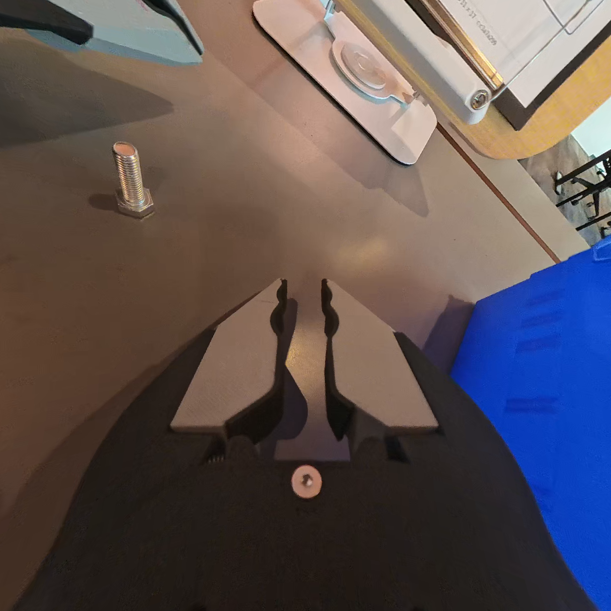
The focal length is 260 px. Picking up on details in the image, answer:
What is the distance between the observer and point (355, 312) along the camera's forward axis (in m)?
0.106

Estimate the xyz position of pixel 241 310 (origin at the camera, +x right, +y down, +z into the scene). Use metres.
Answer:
(-0.026, 0.002, 0.106)

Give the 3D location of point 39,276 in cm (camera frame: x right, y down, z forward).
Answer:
(-12.0, -1.3, 11.6)

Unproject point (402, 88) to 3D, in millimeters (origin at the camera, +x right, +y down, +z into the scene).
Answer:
(124, -278, 329)

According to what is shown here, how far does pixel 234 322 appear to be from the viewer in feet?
0.324

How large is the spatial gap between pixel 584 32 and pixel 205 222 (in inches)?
11.18

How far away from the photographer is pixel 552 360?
14.4 centimetres

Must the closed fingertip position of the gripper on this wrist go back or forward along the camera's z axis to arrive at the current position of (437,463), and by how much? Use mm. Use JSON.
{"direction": "back", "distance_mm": 96}

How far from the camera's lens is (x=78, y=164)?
0.455 ft

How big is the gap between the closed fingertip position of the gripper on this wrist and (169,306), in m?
0.075

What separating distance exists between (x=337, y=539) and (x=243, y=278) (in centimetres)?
13.7

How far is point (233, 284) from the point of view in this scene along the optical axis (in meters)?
0.155

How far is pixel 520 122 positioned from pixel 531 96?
1.7cm

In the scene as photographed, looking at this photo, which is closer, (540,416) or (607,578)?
(607,578)

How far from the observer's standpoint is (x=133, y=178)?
12.3cm

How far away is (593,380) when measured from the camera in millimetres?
120

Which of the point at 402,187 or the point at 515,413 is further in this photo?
the point at 402,187

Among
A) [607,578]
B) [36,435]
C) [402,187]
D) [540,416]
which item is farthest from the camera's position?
[402,187]

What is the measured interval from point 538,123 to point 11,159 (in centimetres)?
34.2

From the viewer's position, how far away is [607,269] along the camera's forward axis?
0.160 m

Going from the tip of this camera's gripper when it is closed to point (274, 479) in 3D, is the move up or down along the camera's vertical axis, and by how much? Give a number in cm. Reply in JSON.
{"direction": "down", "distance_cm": 4.8}

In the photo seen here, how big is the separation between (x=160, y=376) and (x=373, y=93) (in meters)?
0.360

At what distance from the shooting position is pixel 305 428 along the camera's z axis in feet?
0.480

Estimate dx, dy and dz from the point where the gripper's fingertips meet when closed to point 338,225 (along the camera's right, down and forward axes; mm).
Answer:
(28, -52, 59)

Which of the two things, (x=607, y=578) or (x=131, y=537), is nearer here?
(x=131, y=537)

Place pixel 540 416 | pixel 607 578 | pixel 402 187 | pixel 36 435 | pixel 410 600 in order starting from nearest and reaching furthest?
1. pixel 410 600
2. pixel 607 578
3. pixel 36 435
4. pixel 540 416
5. pixel 402 187

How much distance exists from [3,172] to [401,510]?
205mm
